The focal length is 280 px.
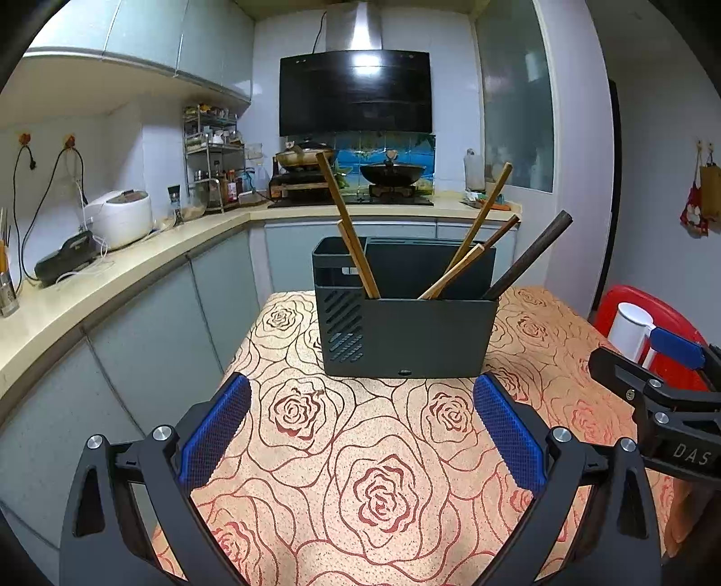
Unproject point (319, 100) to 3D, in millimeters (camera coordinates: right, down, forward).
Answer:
(-219, -1083, 1226)

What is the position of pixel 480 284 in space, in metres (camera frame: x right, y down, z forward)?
(0.150, -0.018, 0.322)

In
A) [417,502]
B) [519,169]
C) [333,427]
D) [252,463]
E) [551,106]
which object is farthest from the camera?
[519,169]

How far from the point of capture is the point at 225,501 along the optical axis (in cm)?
18.1

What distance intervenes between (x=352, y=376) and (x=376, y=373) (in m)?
0.033

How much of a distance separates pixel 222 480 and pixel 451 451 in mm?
229

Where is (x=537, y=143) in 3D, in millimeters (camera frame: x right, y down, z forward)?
(703, -616, 805)

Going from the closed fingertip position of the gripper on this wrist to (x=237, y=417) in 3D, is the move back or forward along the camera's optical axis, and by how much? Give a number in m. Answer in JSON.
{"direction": "back", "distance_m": 0.043}

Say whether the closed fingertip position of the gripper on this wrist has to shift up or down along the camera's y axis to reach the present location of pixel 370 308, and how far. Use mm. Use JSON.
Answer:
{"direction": "up", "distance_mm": 25}

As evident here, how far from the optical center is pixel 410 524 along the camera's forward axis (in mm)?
171

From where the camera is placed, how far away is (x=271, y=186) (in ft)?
4.912

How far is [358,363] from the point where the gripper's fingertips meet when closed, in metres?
0.213

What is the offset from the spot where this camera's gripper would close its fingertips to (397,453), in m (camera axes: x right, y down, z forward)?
(0.037, 0.117, 0.112)

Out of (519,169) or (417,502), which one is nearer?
(417,502)

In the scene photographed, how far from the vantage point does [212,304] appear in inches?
34.14

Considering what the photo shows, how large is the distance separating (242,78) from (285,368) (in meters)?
1.693

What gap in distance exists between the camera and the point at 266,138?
1.424 meters

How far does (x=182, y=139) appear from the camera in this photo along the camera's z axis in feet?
3.295

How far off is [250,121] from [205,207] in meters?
0.683

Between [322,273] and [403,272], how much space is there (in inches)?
3.79

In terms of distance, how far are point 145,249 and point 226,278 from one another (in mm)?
360

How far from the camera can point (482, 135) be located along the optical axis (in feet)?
4.403

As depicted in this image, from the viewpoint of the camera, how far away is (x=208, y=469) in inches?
2.46

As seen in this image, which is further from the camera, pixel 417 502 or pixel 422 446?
pixel 422 446

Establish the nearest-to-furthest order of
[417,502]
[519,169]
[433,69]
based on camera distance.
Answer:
[417,502] < [519,169] < [433,69]

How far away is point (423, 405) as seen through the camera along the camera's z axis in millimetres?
300

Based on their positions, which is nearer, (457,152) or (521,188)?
(521,188)
